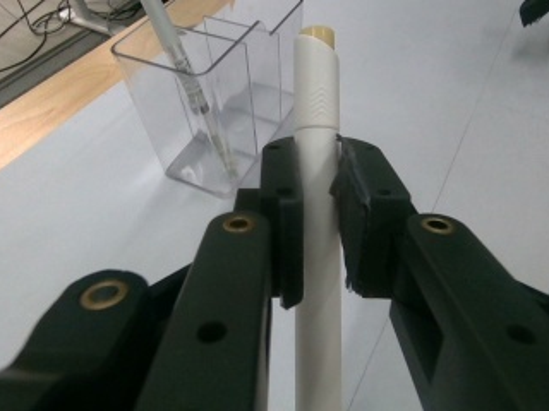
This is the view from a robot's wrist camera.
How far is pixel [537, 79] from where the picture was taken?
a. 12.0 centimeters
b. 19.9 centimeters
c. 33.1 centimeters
c
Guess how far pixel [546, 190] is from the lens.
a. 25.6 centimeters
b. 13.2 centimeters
a
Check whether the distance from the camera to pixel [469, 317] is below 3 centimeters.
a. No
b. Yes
a
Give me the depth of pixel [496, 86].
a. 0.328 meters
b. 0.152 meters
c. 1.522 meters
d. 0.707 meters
a
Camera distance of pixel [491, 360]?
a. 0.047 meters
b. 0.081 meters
a
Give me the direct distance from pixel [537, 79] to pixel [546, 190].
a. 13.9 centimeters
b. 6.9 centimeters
a
